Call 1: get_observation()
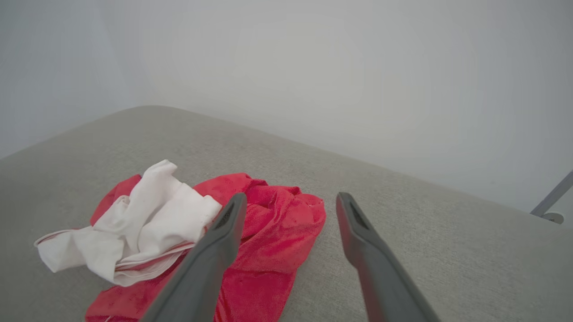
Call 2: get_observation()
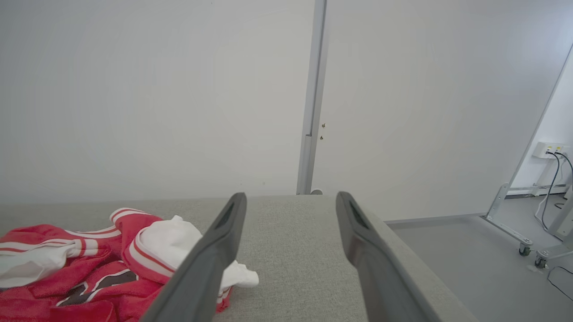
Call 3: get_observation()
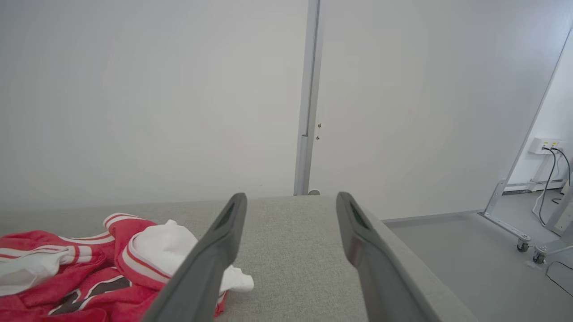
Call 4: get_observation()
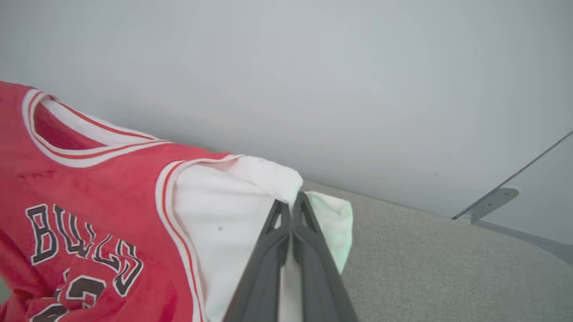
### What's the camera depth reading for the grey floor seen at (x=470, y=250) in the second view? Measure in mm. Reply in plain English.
989 mm from the camera.

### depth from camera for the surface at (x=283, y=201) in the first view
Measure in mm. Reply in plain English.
Roughly 189 mm.

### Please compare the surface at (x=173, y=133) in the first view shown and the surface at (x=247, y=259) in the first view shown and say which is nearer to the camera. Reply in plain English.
The surface at (x=247, y=259) in the first view shown is nearer.

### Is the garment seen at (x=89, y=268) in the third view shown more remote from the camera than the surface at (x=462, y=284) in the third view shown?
No

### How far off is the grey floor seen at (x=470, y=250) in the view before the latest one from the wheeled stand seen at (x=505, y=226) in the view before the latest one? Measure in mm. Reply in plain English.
~244 mm

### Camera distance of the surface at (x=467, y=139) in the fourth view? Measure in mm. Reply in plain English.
Somewhere near 355 mm.

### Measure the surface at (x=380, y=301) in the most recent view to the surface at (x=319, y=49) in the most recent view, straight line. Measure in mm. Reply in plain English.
About 328 mm.

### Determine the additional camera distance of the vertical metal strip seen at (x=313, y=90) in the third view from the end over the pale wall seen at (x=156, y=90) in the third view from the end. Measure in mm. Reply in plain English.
Roughly 104 mm.

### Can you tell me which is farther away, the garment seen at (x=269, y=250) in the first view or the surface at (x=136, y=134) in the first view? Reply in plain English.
The surface at (x=136, y=134) in the first view.

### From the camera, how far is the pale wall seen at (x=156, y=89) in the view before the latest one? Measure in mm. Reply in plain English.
About 486 mm.

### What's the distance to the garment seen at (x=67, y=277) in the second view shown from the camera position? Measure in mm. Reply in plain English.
Roughly 191 mm from the viewpoint.

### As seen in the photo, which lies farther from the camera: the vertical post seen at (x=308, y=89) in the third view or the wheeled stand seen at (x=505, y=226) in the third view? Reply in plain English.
The wheeled stand lies farther out.

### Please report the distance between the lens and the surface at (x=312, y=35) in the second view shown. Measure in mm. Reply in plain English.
Its depth is about 531 mm.

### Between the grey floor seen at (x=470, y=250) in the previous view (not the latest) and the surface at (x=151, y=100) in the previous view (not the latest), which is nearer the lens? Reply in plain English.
The surface at (x=151, y=100) in the previous view (not the latest) is closer to the camera.

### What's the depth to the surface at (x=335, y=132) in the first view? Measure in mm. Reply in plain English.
About 563 mm from the camera.

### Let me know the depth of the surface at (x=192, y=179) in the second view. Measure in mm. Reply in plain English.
Maybe 587 mm.

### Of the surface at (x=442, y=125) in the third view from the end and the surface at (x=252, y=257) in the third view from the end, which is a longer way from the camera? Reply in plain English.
It's the surface at (x=442, y=125) in the third view from the end.

